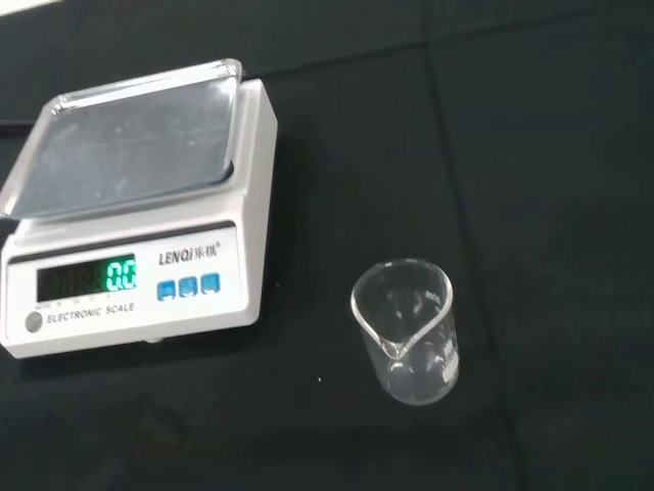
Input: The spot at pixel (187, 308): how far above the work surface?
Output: 2.4 cm.
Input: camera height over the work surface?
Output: 33.5 cm.
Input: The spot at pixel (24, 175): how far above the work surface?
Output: 6.8 cm.
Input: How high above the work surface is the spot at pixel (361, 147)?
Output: 0.0 cm.
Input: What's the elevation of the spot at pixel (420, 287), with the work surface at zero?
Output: 5.6 cm.
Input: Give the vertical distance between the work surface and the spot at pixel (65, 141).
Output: 6.7 cm.
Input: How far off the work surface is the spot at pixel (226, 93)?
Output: 6.9 cm.
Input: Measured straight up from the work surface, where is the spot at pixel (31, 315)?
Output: 2.7 cm.
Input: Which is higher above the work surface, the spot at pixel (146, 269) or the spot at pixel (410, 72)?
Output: The spot at pixel (146, 269).
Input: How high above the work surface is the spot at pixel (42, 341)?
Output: 1.8 cm.
